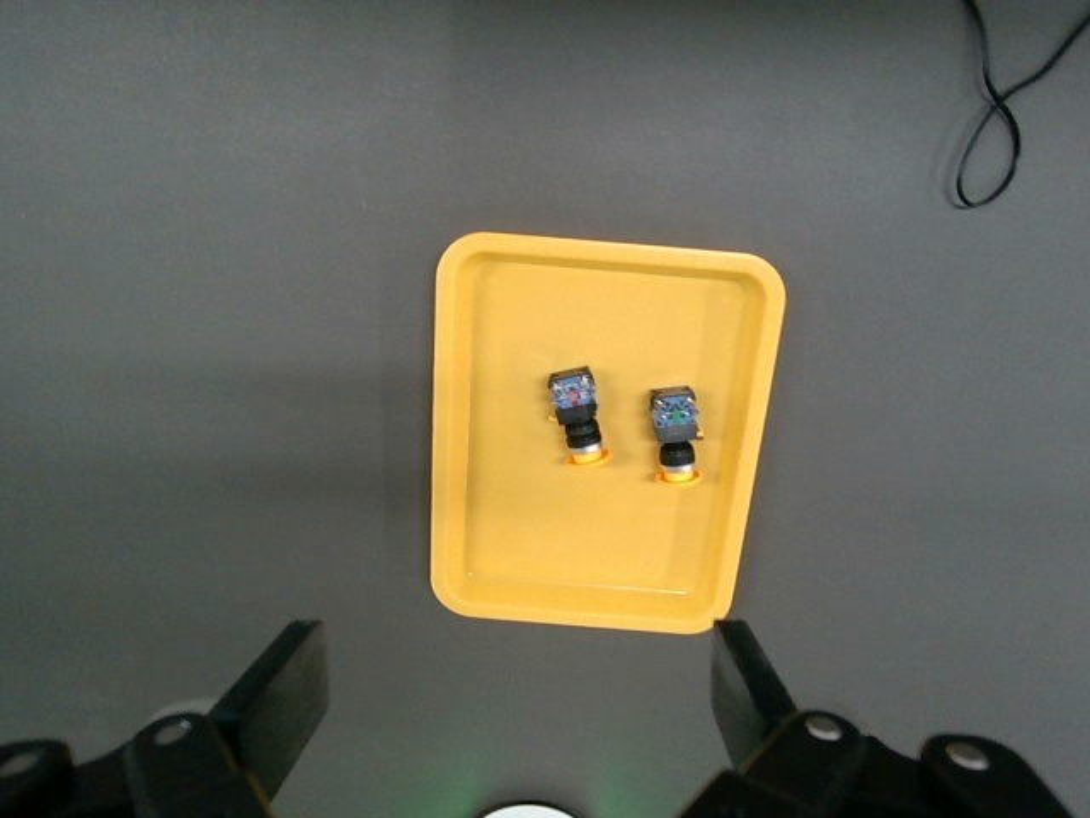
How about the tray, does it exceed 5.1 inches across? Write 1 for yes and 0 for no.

1

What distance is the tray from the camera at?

The camera is 23.3 inches from the tray.

